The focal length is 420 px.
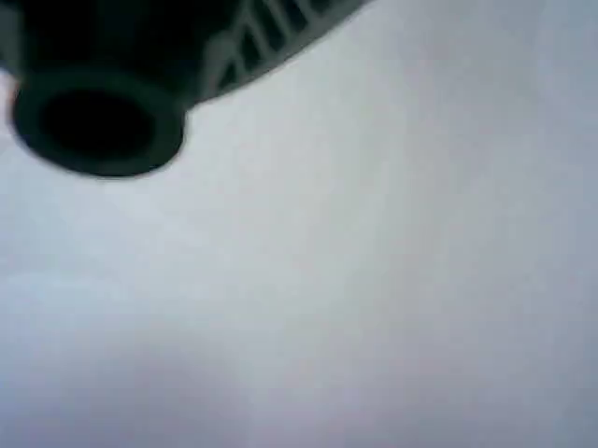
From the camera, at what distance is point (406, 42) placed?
16.8 cm

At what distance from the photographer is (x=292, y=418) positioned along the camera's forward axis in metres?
0.242

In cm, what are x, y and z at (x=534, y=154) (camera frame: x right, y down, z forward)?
(10.3, -2.7, 18.2)

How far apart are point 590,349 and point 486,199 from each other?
105 millimetres

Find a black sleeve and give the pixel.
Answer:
[93, 125]

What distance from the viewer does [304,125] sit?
181 mm

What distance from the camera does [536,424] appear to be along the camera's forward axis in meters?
0.238

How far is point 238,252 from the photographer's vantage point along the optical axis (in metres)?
0.204

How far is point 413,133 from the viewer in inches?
7.11

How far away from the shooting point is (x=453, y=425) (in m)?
0.240

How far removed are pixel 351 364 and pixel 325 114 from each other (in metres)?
0.132

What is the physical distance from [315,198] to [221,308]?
0.249 feet

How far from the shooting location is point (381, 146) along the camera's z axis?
18.3 cm

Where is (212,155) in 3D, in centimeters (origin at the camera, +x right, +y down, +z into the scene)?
(-3.6, -2.7, 18.7)

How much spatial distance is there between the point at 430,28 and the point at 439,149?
0.159 ft
